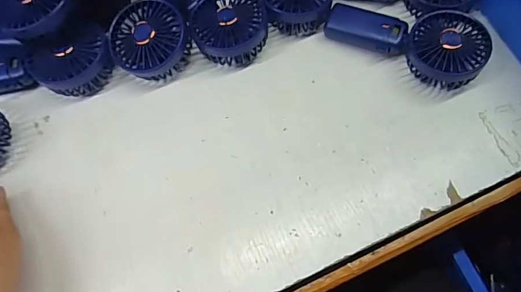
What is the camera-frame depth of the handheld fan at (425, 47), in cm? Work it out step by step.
Edge pixels: (333, 4), (480, 73)
Actual size across the line of sight ~ 18.5 cm
Size in pixels = sqrt((480 - 333)**2 + (73 - 4)**2) = 162 px
Focal length ~ 410 px
Depth = focal length * actual size / size in pixels = 410 * 18.5 / 162 = 46.8 cm
